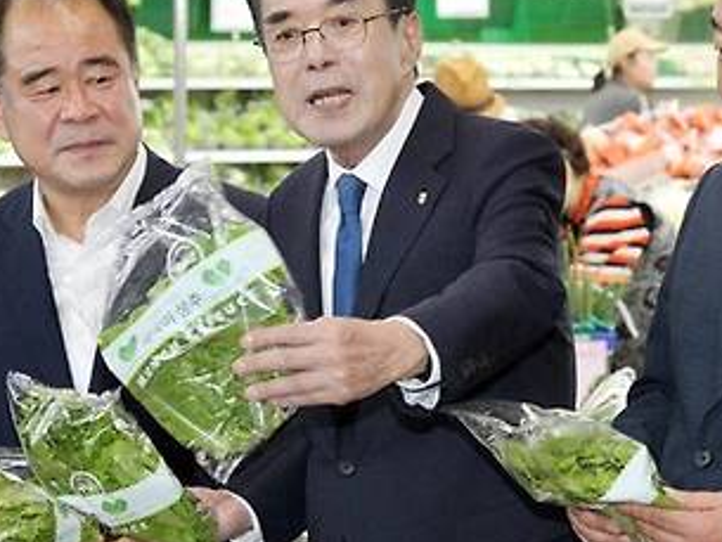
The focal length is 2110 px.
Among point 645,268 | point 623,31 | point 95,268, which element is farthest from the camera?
point 623,31

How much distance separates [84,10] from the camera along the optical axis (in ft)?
9.98

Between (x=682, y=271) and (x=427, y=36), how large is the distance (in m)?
8.17

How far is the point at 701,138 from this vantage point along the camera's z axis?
8458mm

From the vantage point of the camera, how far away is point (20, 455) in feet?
9.51

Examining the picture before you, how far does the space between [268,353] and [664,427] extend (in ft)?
1.93

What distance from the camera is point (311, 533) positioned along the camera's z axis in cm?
301

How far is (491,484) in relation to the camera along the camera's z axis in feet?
9.64

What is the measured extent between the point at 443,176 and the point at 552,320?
0.25 m

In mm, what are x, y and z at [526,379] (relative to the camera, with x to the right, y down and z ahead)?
(234, 154, 2991)

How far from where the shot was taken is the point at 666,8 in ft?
33.5

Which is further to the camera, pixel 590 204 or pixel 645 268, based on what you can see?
pixel 590 204

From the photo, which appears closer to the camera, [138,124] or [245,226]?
[245,226]

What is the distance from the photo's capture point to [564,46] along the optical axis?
11525mm

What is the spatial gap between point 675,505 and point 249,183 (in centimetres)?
691

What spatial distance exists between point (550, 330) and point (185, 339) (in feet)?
2.16

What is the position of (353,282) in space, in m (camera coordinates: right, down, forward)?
(-0.01, 0.02, 2.97)

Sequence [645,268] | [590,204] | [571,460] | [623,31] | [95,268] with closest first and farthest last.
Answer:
[571,460]
[95,268]
[645,268]
[590,204]
[623,31]

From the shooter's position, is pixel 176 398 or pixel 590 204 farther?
pixel 590 204

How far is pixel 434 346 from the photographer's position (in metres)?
2.71

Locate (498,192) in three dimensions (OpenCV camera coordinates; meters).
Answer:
(0.19, -0.11, 2.94)

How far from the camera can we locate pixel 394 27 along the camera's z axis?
3.02 m

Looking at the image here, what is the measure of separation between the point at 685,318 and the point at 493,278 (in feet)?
0.88
